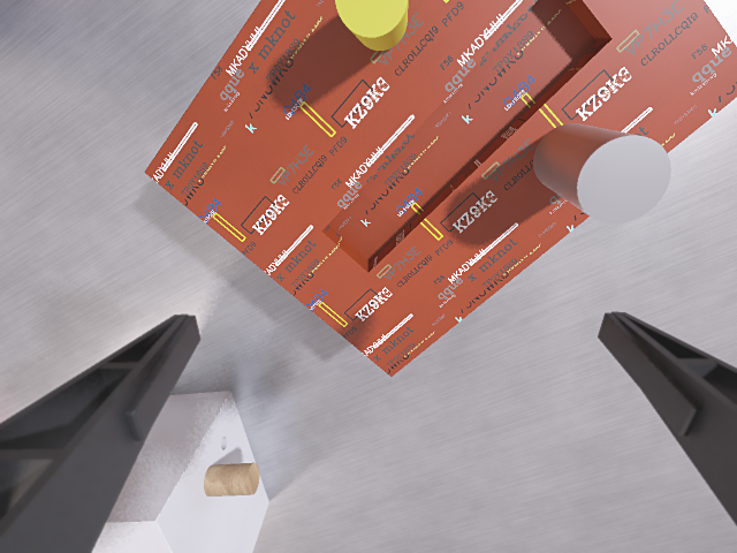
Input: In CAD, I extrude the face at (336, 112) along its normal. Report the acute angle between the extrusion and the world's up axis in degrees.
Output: approximately 0°
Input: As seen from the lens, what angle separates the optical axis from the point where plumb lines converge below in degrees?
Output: approximately 24°
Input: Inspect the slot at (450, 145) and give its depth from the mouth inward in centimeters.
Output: approximately 1.5 centimetres
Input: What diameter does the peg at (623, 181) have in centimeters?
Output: approximately 2.9 centimetres
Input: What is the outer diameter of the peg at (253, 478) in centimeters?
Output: approximately 2.1 centimetres
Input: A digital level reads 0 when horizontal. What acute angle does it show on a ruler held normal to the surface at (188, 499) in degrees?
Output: approximately 0°
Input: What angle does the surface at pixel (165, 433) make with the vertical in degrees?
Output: approximately 0°
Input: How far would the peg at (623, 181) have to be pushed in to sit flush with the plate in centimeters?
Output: approximately 5.3 centimetres
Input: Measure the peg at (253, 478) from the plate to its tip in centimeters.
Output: approximately 3.3 centimetres
